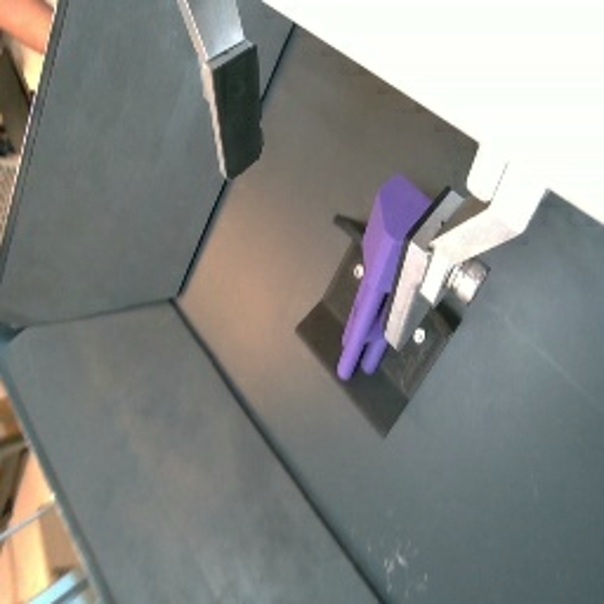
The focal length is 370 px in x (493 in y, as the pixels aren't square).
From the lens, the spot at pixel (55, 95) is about 39.5 cm away.
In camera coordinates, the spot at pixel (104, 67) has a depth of 39.1 cm.
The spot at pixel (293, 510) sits 41.4 cm from the camera.
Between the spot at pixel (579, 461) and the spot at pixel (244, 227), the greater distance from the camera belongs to the spot at pixel (244, 227).
